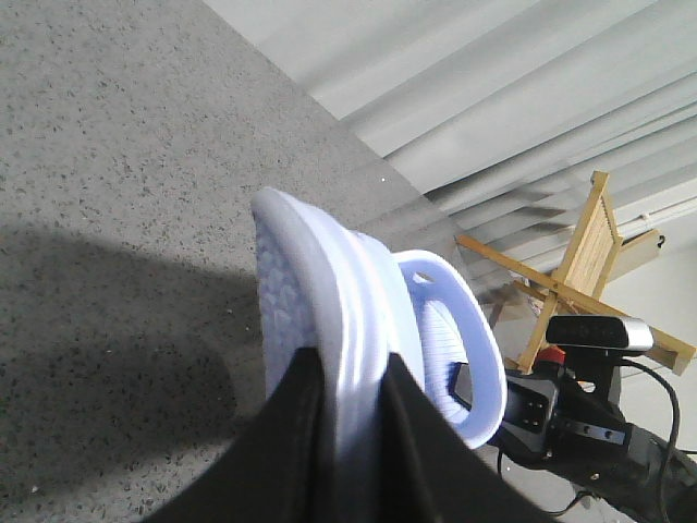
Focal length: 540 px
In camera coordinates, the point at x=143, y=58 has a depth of 35.3 cm.
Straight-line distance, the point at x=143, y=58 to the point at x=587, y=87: 60.6 cm.
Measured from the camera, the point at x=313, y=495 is 9.0 cm away.
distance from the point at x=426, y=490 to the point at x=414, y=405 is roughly 2.3 cm
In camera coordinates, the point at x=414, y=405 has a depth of 9.0 cm.
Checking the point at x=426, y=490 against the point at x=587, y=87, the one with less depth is the point at x=426, y=490.
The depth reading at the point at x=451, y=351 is 27.1 cm.
